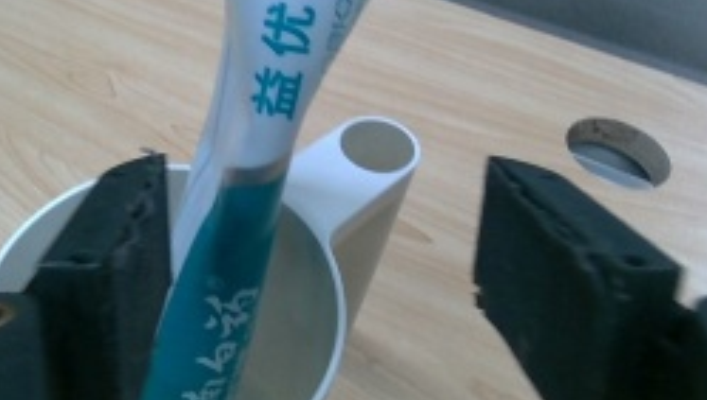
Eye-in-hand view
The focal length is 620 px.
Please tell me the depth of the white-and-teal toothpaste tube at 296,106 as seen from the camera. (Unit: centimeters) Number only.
8.4
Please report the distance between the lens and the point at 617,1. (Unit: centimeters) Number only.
166.1
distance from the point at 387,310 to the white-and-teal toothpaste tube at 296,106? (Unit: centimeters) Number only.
17.2
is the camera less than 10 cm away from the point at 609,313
Yes
